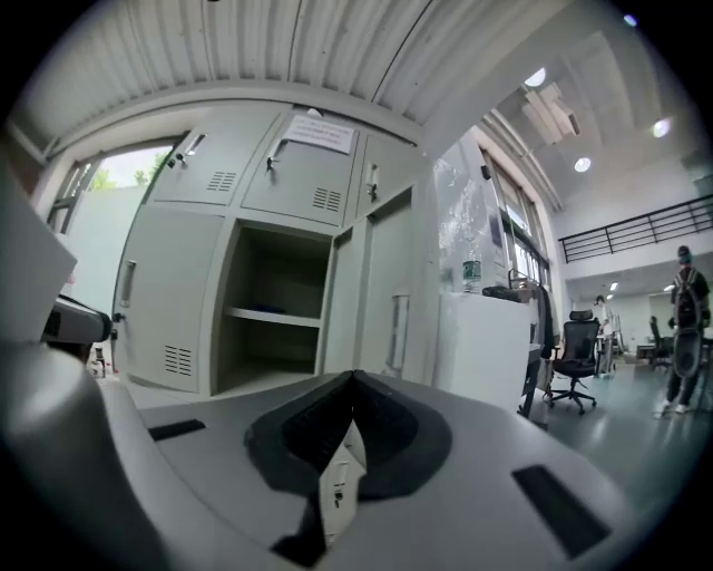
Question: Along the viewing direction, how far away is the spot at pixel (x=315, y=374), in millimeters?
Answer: Depth: 346 millimeters.

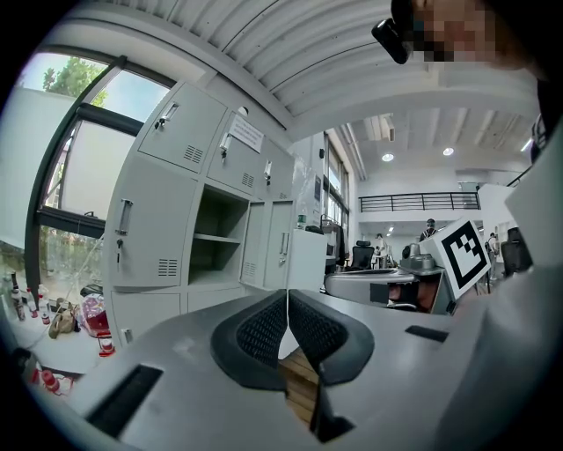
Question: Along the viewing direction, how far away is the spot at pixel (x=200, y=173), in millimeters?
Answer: Depth: 472 millimeters.

